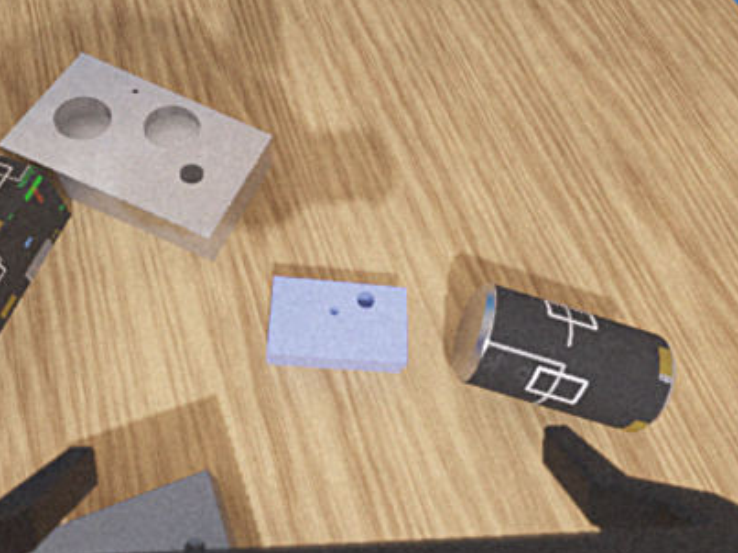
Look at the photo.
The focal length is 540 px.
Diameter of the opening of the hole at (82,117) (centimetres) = 3.6
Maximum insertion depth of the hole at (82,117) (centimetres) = 1.6
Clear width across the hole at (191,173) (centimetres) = 1.6
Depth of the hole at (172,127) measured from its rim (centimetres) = 1.0
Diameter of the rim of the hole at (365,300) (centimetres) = 1.2
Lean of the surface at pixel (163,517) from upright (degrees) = 90
